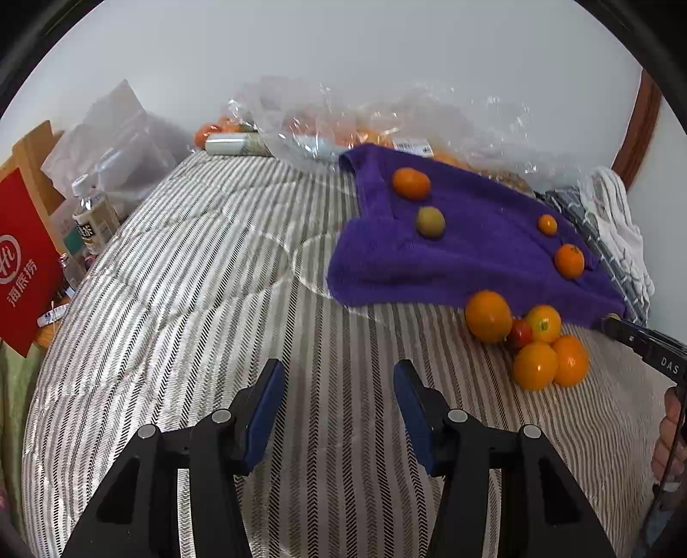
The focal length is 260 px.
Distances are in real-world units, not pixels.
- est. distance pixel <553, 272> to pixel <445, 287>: 197 mm
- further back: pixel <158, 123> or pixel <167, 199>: Pixel <158, 123>
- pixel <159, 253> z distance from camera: 165 mm
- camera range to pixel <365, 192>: 189 mm
